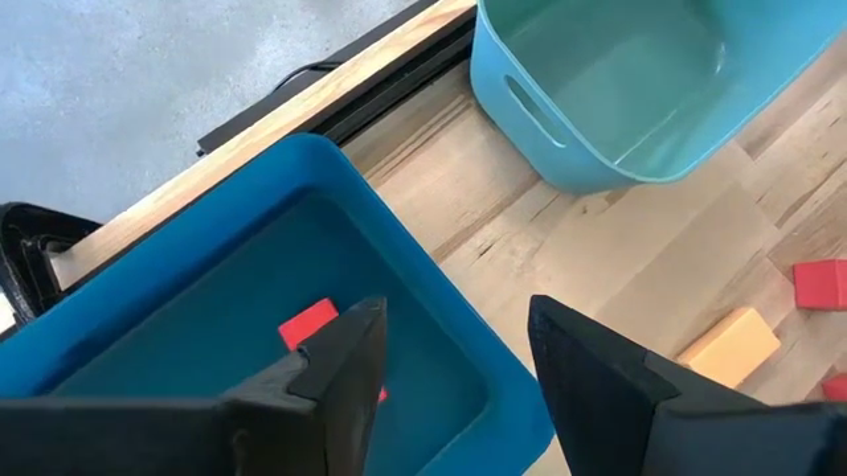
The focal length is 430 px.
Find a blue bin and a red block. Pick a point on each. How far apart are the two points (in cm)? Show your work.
Blue bin: pixel (289, 238), depth ≈ 25.3 cm
Red block: pixel (818, 275), depth ≈ 27.7 cm
Difference across the image ≈ 33.8 cm
Depth difference = 27.7 − 25.3 = 2.4 cm
Straight-line distance = √(difference across the image² + depth difference²) = √(33.8² + 2.4²) = 33.9 cm
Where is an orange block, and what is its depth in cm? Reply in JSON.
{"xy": [739, 343], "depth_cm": 26.4}
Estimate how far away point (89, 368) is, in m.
0.229
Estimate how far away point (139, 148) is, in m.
1.070
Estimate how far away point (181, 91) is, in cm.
110.3
